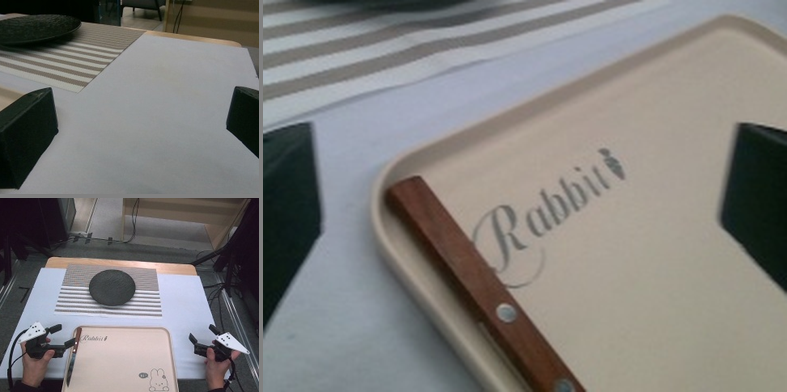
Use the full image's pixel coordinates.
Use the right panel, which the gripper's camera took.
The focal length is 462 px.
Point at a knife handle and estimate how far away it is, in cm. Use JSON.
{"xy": [480, 278], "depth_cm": 15.4}
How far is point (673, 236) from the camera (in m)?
0.20
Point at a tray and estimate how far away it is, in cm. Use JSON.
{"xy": [705, 96], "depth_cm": 29.9}
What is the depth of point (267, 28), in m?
0.24
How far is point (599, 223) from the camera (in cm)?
19.9
